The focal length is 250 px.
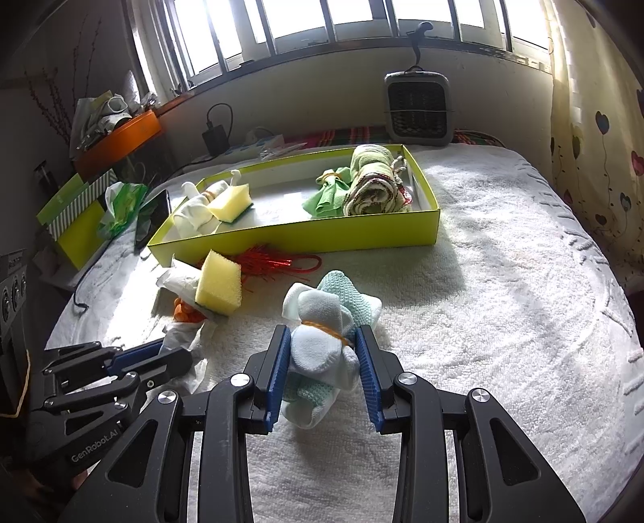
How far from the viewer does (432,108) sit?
0.300m

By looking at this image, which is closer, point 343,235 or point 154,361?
point 154,361

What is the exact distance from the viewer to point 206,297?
0.503ft

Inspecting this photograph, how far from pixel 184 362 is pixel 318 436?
9.7 cm

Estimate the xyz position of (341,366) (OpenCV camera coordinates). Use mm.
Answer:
(9, 41, 101)

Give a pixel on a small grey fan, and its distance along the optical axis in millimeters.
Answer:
(417,109), 313 millimeters

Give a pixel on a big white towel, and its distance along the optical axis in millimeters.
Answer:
(503,282), 146 millimeters

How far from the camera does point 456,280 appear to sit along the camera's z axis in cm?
15.7

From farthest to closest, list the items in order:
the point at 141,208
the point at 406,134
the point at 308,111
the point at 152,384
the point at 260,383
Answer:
1. the point at 308,111
2. the point at 141,208
3. the point at 406,134
4. the point at 152,384
5. the point at 260,383

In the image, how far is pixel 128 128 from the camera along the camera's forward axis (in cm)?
39.2

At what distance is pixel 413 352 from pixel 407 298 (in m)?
0.039

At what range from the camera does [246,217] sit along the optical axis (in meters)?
0.261

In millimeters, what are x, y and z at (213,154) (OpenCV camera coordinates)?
(-248, -269, 492)

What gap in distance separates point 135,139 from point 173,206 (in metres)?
0.319

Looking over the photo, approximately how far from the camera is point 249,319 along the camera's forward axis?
174 millimetres

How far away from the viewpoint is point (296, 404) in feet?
0.323

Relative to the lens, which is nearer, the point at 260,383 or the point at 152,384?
the point at 260,383

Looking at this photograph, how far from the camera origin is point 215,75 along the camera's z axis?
0.519 meters

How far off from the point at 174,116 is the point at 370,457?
2.685 feet
